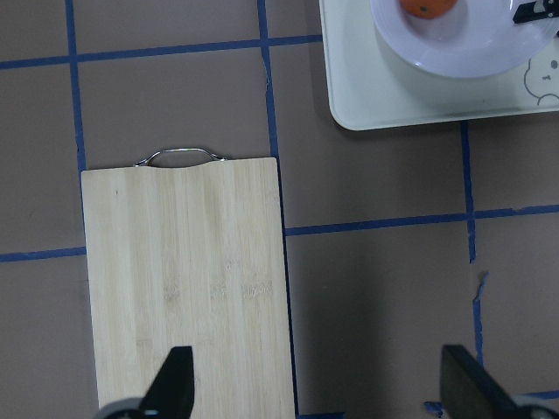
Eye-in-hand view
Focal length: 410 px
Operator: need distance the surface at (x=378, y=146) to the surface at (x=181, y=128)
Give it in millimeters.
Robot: 249 millimeters.
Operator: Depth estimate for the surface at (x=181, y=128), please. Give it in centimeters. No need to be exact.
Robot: 51 centimeters.
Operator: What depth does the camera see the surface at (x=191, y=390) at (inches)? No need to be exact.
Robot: 6 inches.
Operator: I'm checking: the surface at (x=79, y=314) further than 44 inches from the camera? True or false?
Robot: False.
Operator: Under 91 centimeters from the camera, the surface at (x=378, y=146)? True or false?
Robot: True.
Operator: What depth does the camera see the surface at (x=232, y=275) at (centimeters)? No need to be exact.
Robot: 50 centimeters.
